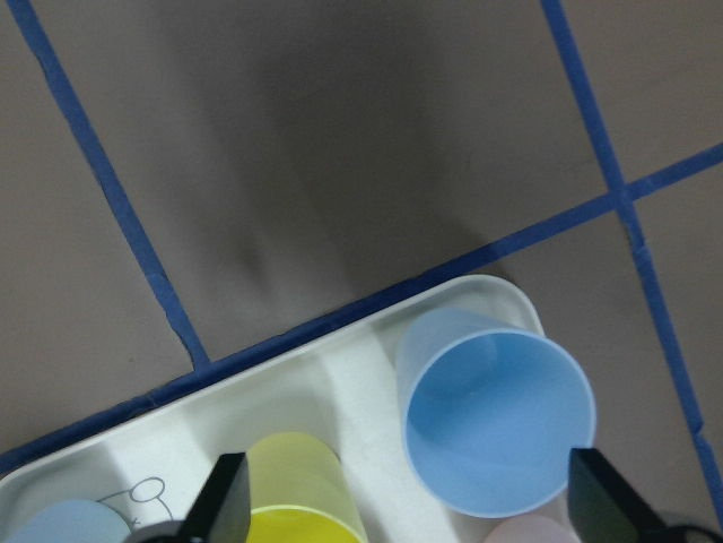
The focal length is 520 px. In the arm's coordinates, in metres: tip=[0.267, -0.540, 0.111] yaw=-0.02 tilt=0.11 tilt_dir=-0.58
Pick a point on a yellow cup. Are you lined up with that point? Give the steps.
Yellow cup: at (296, 492)
Spot straight below the gripper: (369, 352)
Error right in the picture ≈ -0.035 m
Error up in the picture ≈ -0.035 m
Picture right, in the arm's axes = (cos(yaw), sin(yaw)) = (cos(-0.02), sin(-0.02)) = (1.000, -0.020)
Picture up, in the arm's axes = (-sin(yaw), cos(yaw)) = (0.020, 1.000)
Move = error right × picture right + error up × picture up = -0.035 × (1.000, -0.020) + (-0.035) × (0.020, 1.000) = (-0.036, -0.034) m
Target = tip + move = (0.267, -0.540) + (-0.036, -0.034) = (0.231, -0.574) m
Distance to move = √((-0.036)² + (-0.034)²) = 0.050 m
Lined up (within 0.02 m)? 0.050 ≥ 0.02, so no
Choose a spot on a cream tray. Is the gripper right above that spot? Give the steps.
Cream tray: at (340, 375)
Spot straight below the gripper: (369, 352)
Error right in the picture ≈ -0.015 m
Error up in the picture ≈ -0.011 m
Picture right, in the arm's axes = (cos(yaw), sin(yaw)) = (cos(-0.02), sin(-0.02)) = (1.000, -0.020)
Picture up, in the arm's axes = (-sin(yaw), cos(yaw)) = (0.020, 1.000)
Move = error right × picture right + error up × picture up = -0.015 × (1.000, -0.020) + (-0.011) × (0.020, 1.000) = (-0.015, -0.011) m
Target = tip + move = (0.267, -0.540) + (-0.015, -0.011) = (0.252, -0.551) m
Distance to move = √((-0.015)² + (-0.011)²) = 0.019 m
Lined up (within 0.02 m)? 0.019 < 0.02, so yes
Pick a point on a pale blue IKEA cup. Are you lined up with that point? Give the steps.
Pale blue IKEA cup: at (497, 420)
Spot straight below the gripper: (369, 352)
Error right in the picture ≈ 0.058 m
Error up in the picture ≈ -0.027 m
Picture right, in the arm's axes = (cos(yaw), sin(yaw)) = (cos(-0.02), sin(-0.02)) = (1.000, -0.020)
Picture up, in the arm's axes = (-sin(yaw), cos(yaw)) = (0.020, 1.000)
Move = error right × picture right + error up × picture up = 0.058 × (1.000, -0.020) + (-0.027) × (0.020, 1.000) = (0.057, -0.028) m
Target = tip + move = (0.267, -0.540) + (0.057, -0.028) = (0.324, -0.568) m
Distance to move = √(0.057² + (-0.028)²) = 0.064 m
Lined up (within 0.02 m)? 0.064 ≥ 0.02, so no
